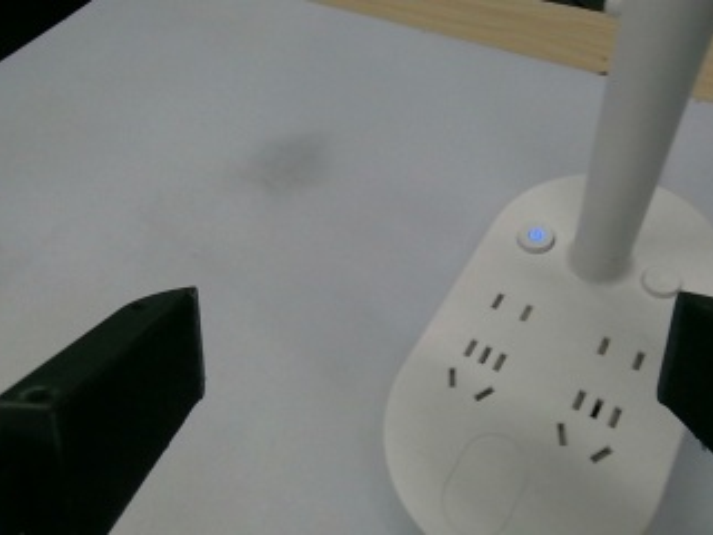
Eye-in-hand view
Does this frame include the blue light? yes
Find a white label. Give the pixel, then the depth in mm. I can't find the white label in this picture.
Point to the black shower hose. I can't find the black shower hose in this picture.
